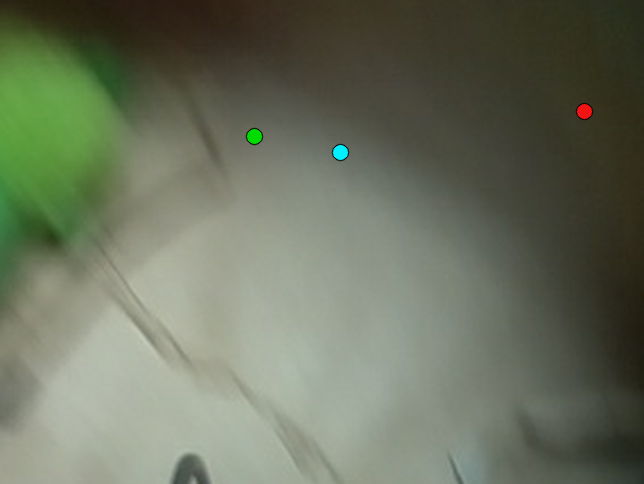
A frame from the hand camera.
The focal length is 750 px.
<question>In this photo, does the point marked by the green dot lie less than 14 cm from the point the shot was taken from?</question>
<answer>nope</answer>
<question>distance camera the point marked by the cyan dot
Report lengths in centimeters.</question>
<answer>20.3</answer>
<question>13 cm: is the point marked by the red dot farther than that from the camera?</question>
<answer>yep</answer>
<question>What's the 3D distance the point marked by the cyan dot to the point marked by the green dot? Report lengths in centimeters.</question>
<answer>2.3</answer>
